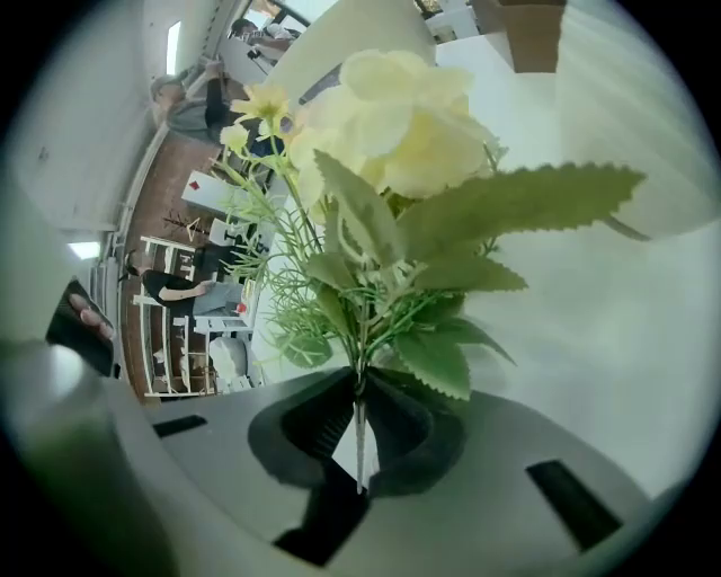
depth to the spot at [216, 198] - 2.24 m
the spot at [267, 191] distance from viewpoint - 3.08 m
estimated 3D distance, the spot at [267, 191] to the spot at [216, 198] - 1.11 m
